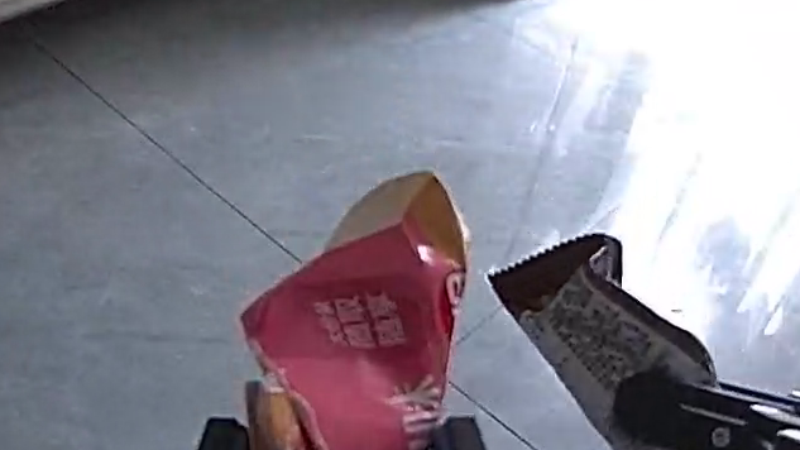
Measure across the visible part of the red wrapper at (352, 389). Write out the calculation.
Physical span: about 2.9 cm
Endpoints: (258, 374), (442, 404)
Apparent span = sqrt((442 - 258)^2 + (404 - 374)^2) = 186 px
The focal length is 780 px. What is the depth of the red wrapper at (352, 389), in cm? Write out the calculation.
Distance = focal length * physical span / apparent span = 780 * 2.9 / 186 = 12.2 cm
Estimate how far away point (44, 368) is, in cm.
82.3
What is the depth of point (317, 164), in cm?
115.6
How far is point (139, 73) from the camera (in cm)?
128.6
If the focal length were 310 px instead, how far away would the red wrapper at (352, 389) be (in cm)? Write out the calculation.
Distance = focal length * physical span / apparent span = 310 * 2.9 / 186 = 4.8 cm
